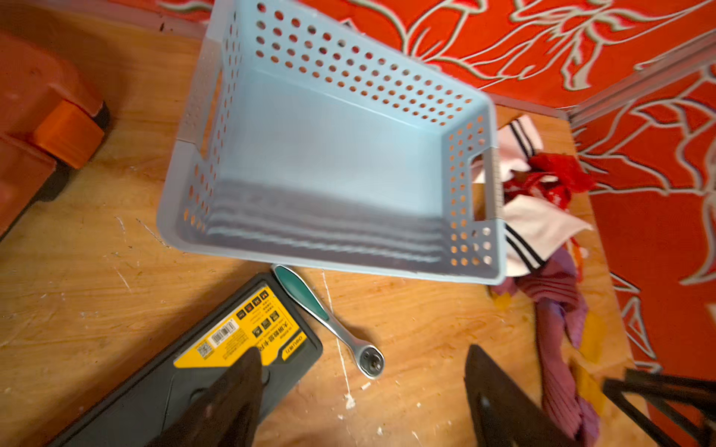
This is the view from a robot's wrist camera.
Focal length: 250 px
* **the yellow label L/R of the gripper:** Left
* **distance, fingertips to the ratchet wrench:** 16 centimeters
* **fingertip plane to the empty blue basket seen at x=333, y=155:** 23 centimeters
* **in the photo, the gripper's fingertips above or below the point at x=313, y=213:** Below
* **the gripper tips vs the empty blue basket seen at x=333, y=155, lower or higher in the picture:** Lower
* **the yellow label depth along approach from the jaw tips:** 7 centimeters
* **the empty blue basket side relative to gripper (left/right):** Left
